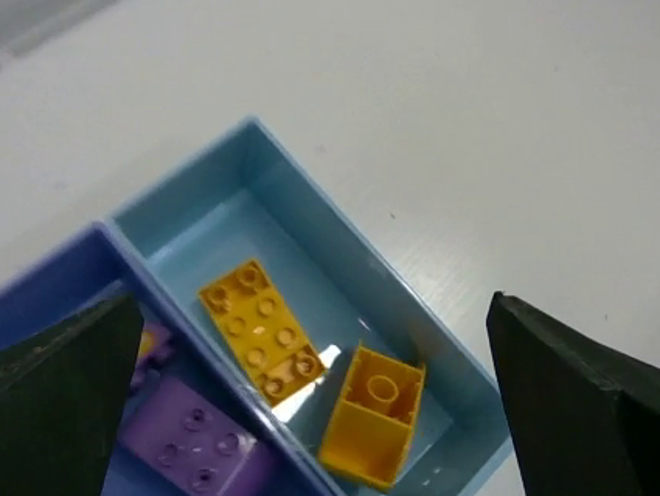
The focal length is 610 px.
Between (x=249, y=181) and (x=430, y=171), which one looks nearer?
(x=249, y=181)

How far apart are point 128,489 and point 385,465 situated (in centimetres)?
11.3

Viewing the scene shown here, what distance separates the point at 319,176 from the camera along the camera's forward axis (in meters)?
0.33

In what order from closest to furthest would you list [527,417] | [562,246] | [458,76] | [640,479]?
[640,479] < [527,417] < [562,246] < [458,76]

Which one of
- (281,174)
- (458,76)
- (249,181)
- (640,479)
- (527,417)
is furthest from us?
(458,76)

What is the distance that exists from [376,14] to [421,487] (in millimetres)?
267

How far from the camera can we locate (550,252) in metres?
0.34

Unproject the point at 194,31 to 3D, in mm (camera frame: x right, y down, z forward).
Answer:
(-77, -123, 344)

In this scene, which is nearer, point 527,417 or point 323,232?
point 527,417

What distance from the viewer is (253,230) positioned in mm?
309

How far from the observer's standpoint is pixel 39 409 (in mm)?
102

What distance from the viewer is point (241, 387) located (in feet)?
0.73

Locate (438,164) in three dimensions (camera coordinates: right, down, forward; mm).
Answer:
(61, -47, 342)

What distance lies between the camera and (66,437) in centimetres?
11.1

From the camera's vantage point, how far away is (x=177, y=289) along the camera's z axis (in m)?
0.29

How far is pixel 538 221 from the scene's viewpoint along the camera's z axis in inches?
13.43

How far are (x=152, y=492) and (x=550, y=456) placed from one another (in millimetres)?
207

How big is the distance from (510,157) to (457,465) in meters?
0.18

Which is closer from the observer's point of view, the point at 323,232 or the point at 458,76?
the point at 323,232

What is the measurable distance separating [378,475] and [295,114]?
19.4 centimetres

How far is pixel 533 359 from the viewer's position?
4.63 inches

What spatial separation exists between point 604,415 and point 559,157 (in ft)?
0.97

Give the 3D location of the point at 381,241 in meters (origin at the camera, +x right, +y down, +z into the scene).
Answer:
(0.027, -0.003, 0.322)
